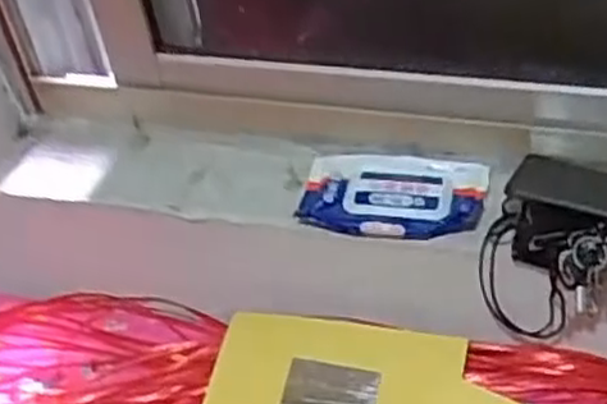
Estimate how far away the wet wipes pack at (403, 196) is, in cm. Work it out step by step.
Edges: (302, 191), (485, 203)
True size ≈ 17.2 cm
Size in pixels = √((485 - 302)² + (203 - 191)²) = 183 px
Focal length ≈ 870 px
Depth = focal length × true size / size in pixels = 870 × 17.2 / 183 = 81.8 cm
